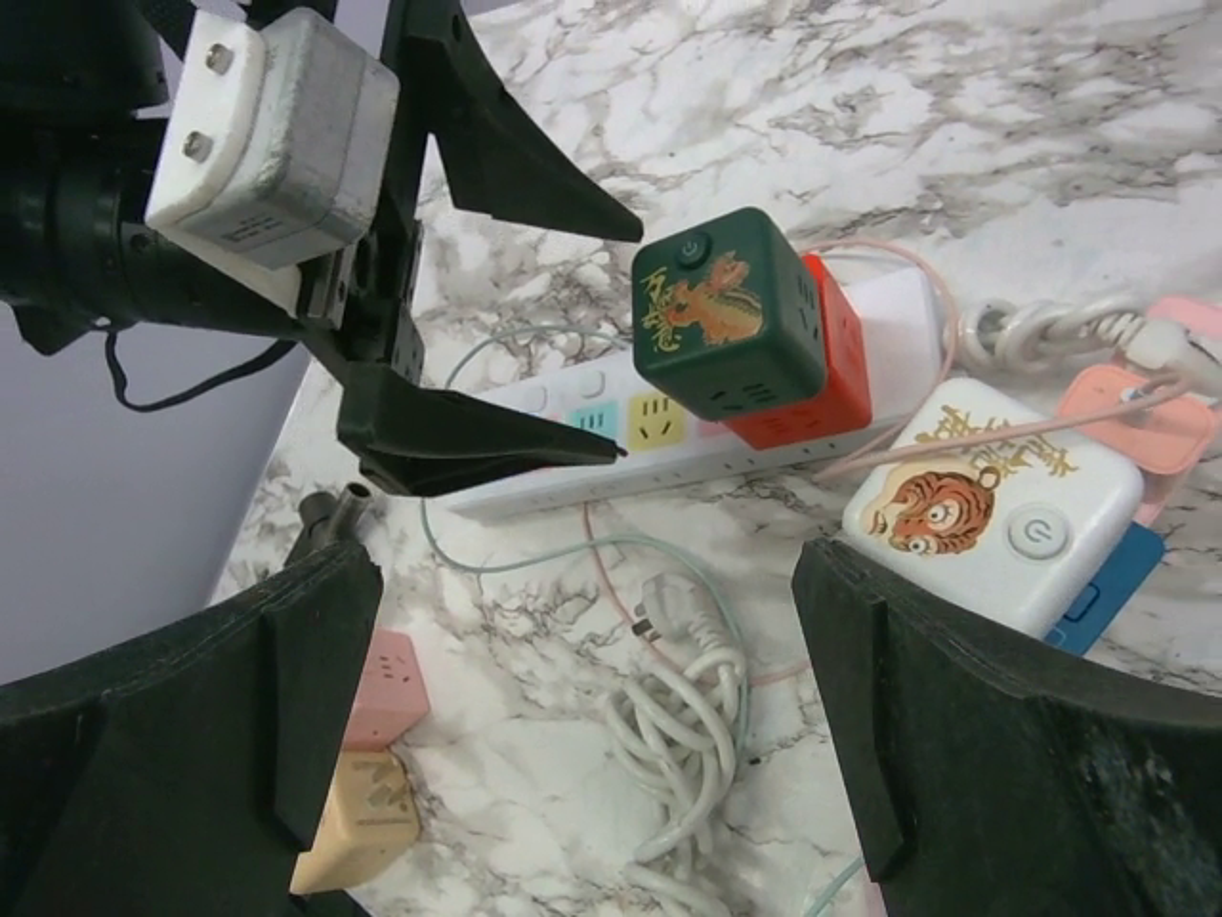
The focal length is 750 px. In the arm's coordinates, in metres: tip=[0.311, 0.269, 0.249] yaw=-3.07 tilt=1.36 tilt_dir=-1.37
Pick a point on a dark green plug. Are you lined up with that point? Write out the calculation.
Dark green plug: pixel (728, 325)
Spot straight below the gripper: (896, 700)
Gap right in the image ~ 0.001 m
Gap up in the image ~ 0.104 m
Image right, in the arm's axes = (cos(yaw), sin(yaw)) = (cos(-3.07), sin(-3.07)) = (-0.997, -0.072)
Image up, in the arm's axes = (-sin(yaw), cos(yaw)) = (0.072, -0.997)
Move = gap right * image right + gap up * image up = 0.001 * (-0.997, -0.072) + 0.104 * (0.072, -0.997) = (0.006, -0.104) m
Goal = tip + move = (0.311, 0.269) + (0.006, -0.104) = (0.317, 0.165) m
Length of the move = sqrt(0.006**2 + (-0.104)**2) = 0.104 m
Lined up (within 0.02 m)? 0.104 >= 0.02, so no
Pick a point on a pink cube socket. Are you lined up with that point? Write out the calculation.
Pink cube socket: pixel (392, 698)
Spot straight below the gripper: (896, 700)
Gap right in the image ~ -0.288 m
Gap up in the image ~ 0.024 m
Image right, in the arm's axes = (cos(yaw), sin(yaw)) = (cos(-3.07), sin(-3.07)) = (-0.997, -0.072)
Image up, in the arm's axes = (-sin(yaw), cos(yaw)) = (0.072, -0.997)
Move = gap right * image right + gap up * image up = -0.288 * (-0.997, -0.072) + 0.024 * (0.072, -0.997) = (0.289, -0.003) m
Goal = tip + move = (0.311, 0.269) + (0.289, -0.003) = (0.600, 0.266) m
Length of the move = sqrt(0.289**2 + (-0.003)**2) = 0.289 m
Lined up (within 0.02 m)? 0.289 >= 0.02, so no
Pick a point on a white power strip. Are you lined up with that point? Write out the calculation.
White power strip: pixel (600, 396)
Spot straight below the gripper: (896, 700)
Gap right in the image ~ -0.127 m
Gap up in the image ~ 0.176 m
Image right, in the arm's axes = (cos(yaw), sin(yaw)) = (cos(-3.07), sin(-3.07)) = (-0.997, -0.072)
Image up, in the arm's axes = (-sin(yaw), cos(yaw)) = (0.072, -0.997)
Move = gap right * image right + gap up * image up = -0.127 * (-0.997, -0.072) + 0.176 * (0.072, -0.997) = (0.139, -0.166) m
Goal = tip + move = (0.311, 0.269) + (0.139, -0.166) = (0.450, 0.103) m
Length of the move = sqrt(0.139**2 + (-0.166)**2) = 0.217 m
Lined up (within 0.02 m)? 0.217 >= 0.02, so no
